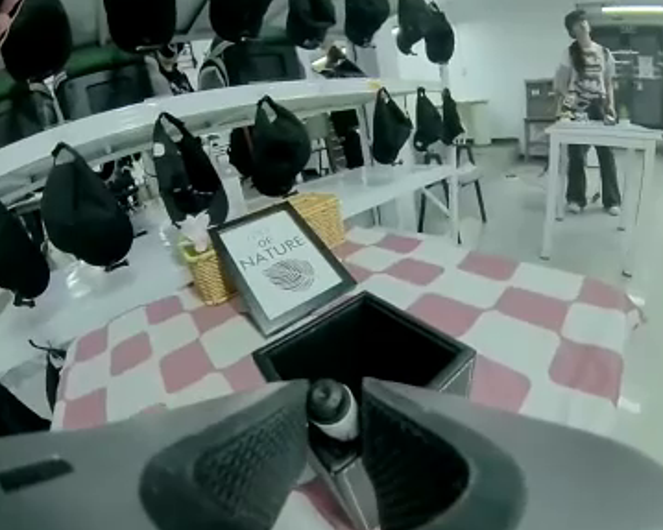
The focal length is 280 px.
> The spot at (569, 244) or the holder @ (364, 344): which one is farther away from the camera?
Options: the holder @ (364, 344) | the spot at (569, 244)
the spot at (569, 244)
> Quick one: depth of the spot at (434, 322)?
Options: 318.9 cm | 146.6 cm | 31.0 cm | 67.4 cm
31.0 cm
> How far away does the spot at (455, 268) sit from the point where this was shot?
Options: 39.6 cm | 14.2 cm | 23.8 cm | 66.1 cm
39.6 cm
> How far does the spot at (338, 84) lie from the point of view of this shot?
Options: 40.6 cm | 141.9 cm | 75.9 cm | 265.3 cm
75.9 cm
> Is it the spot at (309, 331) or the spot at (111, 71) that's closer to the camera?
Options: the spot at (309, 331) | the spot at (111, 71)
the spot at (309, 331)
